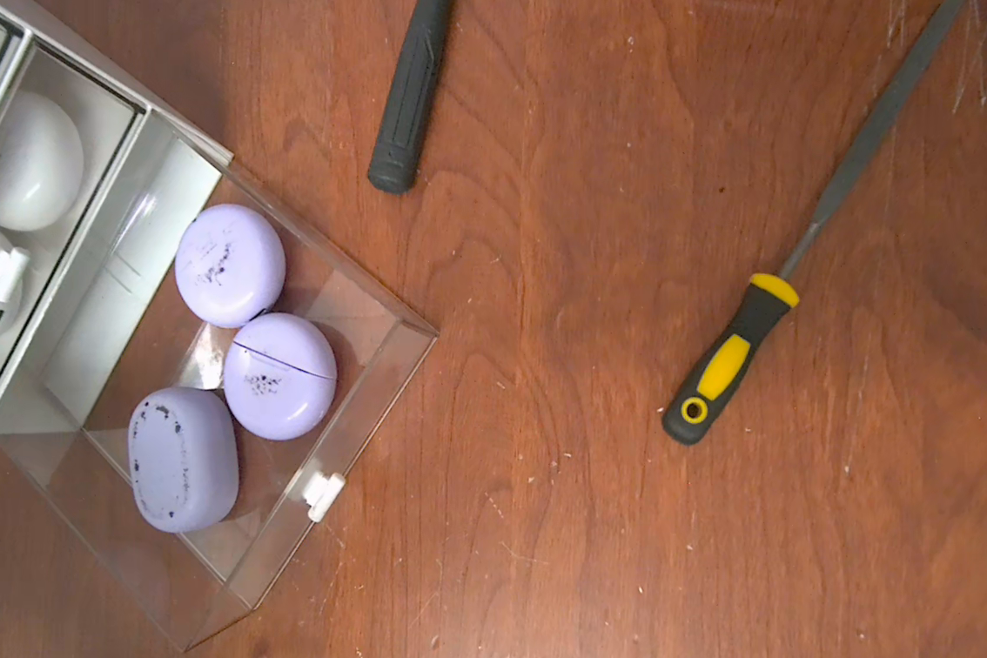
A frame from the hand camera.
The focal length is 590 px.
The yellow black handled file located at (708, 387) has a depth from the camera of 20 cm.
